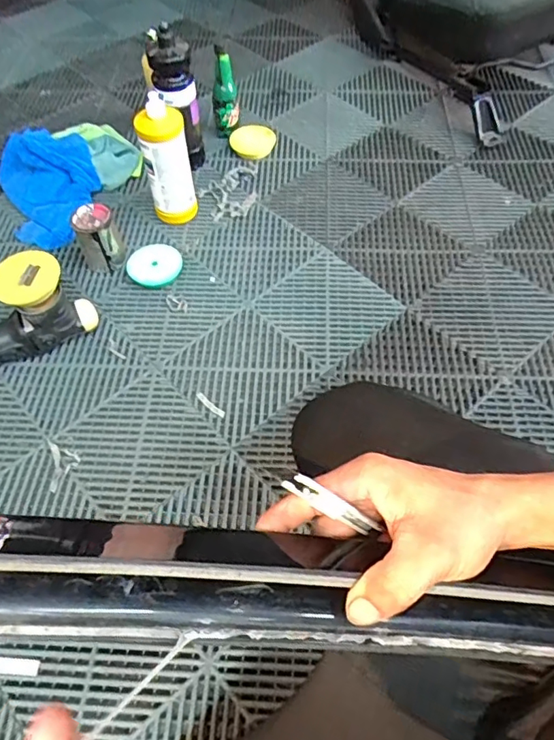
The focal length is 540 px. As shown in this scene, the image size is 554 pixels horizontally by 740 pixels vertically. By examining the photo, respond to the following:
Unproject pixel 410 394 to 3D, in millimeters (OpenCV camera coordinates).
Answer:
(125, 23, 502)

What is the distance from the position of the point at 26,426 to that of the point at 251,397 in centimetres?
34.5

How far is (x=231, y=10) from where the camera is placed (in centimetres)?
153.8

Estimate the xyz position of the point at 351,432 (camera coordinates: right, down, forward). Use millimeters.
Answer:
(61, 51, 437)

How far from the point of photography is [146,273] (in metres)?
0.954

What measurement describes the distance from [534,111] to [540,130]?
0.072 meters

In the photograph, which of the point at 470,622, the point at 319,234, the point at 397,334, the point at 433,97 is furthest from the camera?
the point at 433,97

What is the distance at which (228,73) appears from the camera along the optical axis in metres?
1.090

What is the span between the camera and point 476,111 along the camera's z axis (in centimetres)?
109.4

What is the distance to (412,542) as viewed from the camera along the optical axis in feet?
0.921

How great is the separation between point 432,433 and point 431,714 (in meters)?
0.203

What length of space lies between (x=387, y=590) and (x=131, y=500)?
55.2 cm

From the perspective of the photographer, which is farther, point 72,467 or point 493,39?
point 493,39

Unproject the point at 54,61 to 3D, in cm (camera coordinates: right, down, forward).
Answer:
(-59.0, -81.8, 142.6)

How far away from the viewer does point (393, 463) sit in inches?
12.58

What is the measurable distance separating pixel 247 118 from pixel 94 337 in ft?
2.195

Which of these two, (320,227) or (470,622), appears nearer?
(470,622)

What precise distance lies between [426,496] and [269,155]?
3.278 feet

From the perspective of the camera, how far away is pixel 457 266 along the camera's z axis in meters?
0.973

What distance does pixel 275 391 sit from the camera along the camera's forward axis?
0.843 metres

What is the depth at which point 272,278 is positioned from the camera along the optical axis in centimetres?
97.7

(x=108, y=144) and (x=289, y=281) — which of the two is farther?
(x=108, y=144)

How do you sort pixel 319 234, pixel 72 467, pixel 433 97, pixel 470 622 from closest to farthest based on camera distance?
pixel 470 622 → pixel 72 467 → pixel 319 234 → pixel 433 97
